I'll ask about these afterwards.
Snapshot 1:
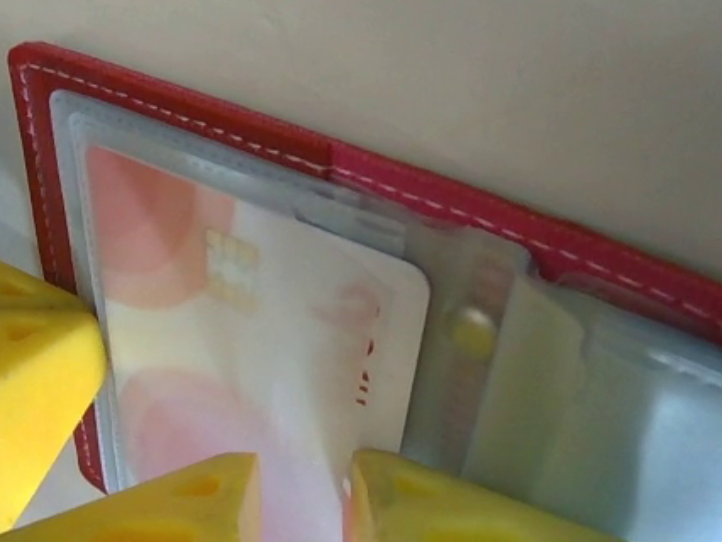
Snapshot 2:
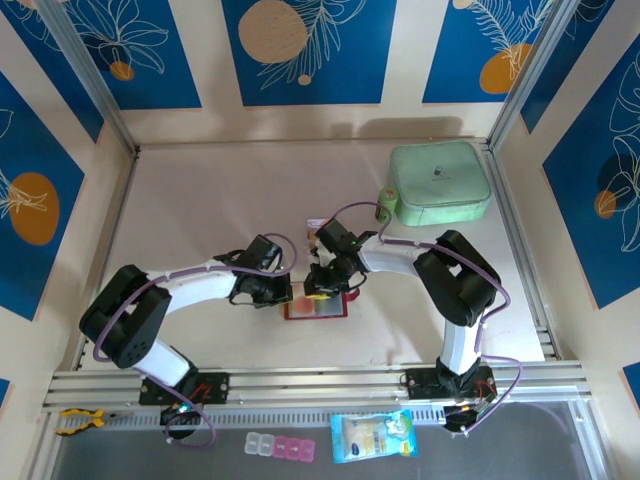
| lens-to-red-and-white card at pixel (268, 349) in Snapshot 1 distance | 96 millimetres |
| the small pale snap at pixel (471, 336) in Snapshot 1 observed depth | 76 millimetres |
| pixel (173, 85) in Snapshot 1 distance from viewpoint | 88 millimetres |
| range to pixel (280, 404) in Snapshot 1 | 100 millimetres |
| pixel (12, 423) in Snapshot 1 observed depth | 95 millimetres |
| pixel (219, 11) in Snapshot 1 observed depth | 79 millimetres |
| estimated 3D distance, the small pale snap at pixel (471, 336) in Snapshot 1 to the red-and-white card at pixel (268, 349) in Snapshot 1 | 32 millimetres |
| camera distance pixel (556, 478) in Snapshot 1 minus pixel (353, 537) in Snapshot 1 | -20 millimetres |
